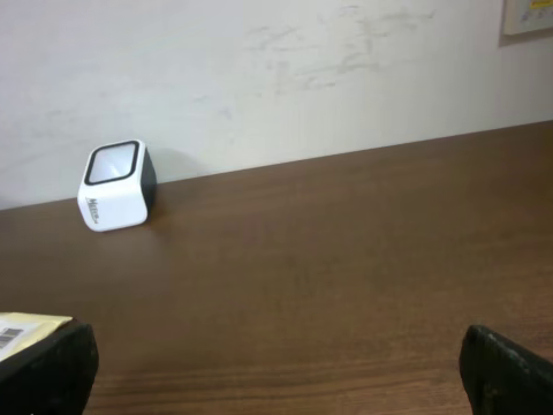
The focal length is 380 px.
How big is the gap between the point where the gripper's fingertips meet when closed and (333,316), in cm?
24.3

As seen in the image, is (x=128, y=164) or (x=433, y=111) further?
(x=433, y=111)

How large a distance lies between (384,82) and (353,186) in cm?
18.1

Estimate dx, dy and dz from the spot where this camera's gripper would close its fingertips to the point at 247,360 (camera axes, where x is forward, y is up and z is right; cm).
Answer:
(20.6, -8.8, -2.3)

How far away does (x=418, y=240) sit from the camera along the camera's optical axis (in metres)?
0.396

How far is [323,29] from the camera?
536 millimetres

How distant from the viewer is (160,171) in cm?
64.3

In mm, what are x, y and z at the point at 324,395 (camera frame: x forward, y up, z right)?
(263, -133, 34)

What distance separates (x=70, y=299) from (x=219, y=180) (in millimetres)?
288

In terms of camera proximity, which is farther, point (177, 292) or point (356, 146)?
point (356, 146)

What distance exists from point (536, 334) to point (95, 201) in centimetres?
51.0

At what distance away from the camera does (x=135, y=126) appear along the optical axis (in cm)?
60.5

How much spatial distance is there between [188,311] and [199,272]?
0.060 m

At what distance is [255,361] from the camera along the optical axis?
298 millimetres

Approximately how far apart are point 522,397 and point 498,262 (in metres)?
0.318

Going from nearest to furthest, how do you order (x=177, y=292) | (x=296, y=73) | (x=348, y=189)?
(x=177, y=292) → (x=348, y=189) → (x=296, y=73)

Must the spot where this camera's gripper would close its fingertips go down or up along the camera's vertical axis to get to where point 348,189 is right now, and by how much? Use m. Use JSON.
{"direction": "up", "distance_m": 0.059}

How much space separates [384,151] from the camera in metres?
0.605

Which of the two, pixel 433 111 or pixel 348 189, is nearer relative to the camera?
pixel 348 189

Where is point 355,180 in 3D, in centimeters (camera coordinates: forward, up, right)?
(53.9, 3.9, 11.4)

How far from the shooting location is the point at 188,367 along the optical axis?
306mm

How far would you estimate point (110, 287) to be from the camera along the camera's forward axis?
0.417m

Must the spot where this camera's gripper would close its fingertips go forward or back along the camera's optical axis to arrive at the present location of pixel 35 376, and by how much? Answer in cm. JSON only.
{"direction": "back", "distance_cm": 2.3}

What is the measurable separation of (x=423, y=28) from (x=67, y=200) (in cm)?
64.6

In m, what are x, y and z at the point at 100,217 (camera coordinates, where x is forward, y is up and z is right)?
(0.521, -0.014, -0.245)

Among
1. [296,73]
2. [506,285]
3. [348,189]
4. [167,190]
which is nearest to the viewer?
[506,285]

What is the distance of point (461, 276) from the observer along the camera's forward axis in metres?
0.340
